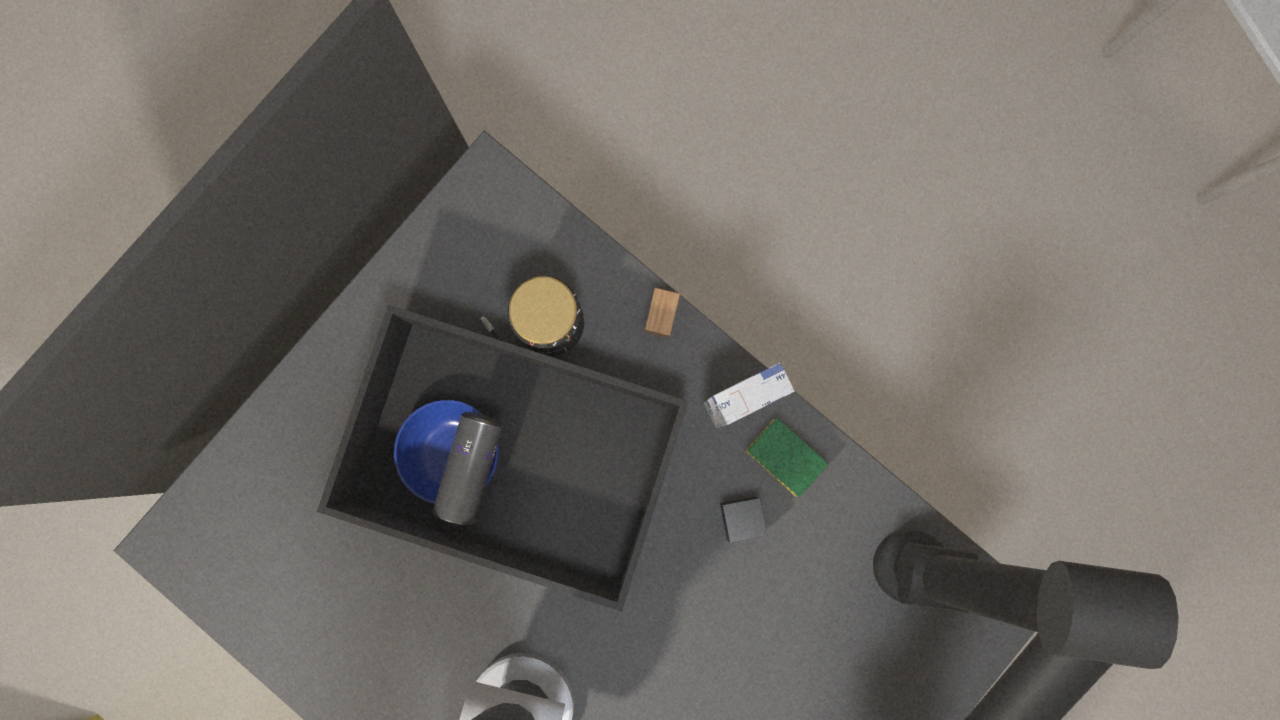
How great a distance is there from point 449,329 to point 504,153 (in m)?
0.281

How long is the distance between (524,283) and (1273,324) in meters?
1.828

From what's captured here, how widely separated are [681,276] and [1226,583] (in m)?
1.319

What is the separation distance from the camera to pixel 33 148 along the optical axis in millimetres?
2367

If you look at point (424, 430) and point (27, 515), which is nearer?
point (424, 430)

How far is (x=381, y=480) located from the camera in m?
1.411

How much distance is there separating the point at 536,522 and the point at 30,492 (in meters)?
0.624

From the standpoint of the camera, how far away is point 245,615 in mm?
1398

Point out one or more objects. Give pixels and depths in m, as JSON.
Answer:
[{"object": "block", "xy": [662, 312], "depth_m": 1.402}, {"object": "can", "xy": [467, 469], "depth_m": 1.316}]

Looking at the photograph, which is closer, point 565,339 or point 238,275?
point 565,339

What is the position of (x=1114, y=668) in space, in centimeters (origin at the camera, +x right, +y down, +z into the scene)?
(99.3, 64.6, 228.2)

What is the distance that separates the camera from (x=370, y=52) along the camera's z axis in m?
1.276

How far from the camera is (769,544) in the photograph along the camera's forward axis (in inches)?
55.46

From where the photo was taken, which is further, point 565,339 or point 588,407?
point 588,407

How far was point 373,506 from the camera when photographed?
55.42 inches

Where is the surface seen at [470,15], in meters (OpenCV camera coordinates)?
(-0.372, -0.757, 2.396)

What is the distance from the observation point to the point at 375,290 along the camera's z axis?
56.48 inches

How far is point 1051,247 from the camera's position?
235.8cm
